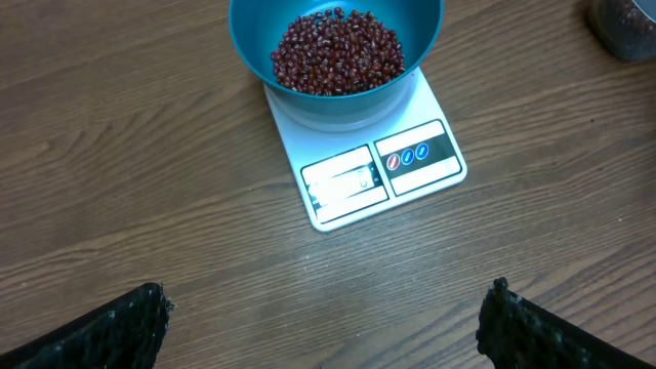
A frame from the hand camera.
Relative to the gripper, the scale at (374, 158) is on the right.
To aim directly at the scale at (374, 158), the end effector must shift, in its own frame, down.
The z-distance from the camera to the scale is 30.8 cm.
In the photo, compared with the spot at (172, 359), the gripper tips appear higher.
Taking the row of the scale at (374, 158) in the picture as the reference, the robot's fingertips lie below it.
